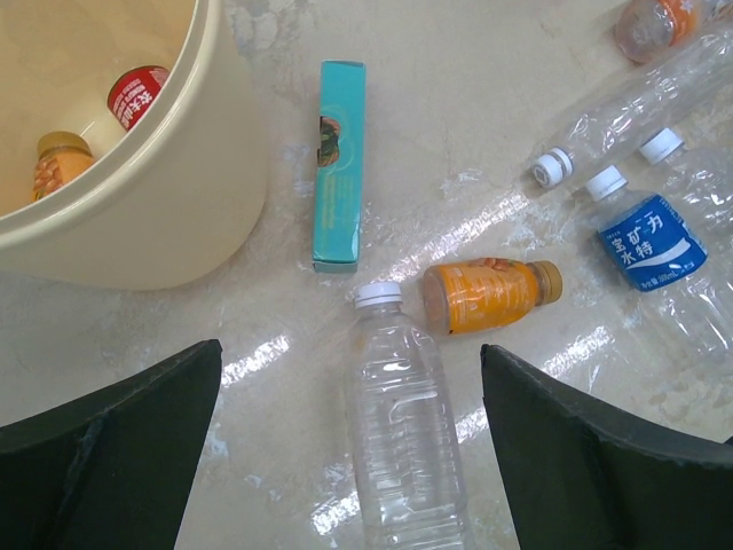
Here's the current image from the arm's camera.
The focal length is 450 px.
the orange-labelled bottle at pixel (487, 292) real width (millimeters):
61
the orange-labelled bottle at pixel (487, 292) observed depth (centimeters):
37
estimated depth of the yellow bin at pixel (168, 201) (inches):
9
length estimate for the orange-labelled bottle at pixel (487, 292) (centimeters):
12
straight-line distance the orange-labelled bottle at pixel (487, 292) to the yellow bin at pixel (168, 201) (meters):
0.25
